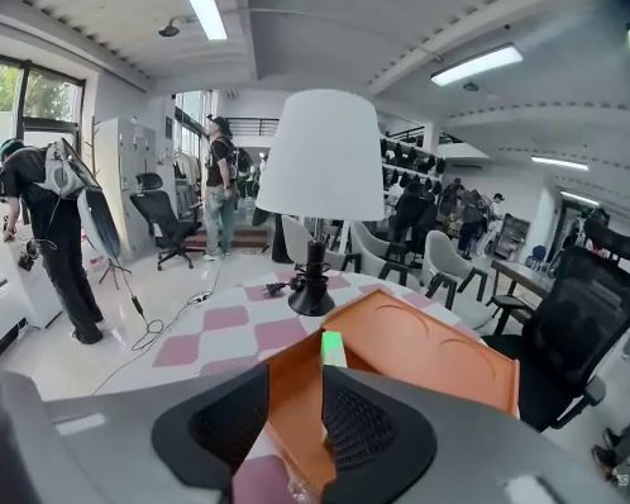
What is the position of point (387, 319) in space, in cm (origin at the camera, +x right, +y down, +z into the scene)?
(10.4, 9.3, 25.1)

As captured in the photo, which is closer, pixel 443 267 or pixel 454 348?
pixel 454 348

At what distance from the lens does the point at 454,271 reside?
1.187m

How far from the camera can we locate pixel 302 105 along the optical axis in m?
0.229

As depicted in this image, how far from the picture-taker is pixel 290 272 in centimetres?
51.7

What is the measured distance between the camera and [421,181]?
3152 mm

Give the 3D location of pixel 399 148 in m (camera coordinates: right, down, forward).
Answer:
(1.381, -1.692, 2.878)

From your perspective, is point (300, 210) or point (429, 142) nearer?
point (300, 210)

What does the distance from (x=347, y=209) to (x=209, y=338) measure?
28.5cm

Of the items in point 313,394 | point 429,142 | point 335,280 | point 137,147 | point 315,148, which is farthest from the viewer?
point 429,142

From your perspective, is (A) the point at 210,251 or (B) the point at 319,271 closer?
(B) the point at 319,271

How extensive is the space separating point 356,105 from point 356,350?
0.309 m

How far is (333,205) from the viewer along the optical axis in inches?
9.18

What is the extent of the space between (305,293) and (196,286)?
169.2 cm

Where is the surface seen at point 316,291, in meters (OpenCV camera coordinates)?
(0.004, 0.076, 0.361)

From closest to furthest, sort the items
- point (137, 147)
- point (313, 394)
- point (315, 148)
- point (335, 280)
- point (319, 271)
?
1. point (313, 394)
2. point (315, 148)
3. point (319, 271)
4. point (335, 280)
5. point (137, 147)

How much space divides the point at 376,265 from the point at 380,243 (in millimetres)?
396

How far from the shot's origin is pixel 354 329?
0.743ft

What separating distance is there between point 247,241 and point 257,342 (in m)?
2.649

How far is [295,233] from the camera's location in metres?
1.042

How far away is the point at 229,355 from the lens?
0.782 ft

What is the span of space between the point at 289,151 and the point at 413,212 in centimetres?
223.0

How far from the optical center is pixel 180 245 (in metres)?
2.039
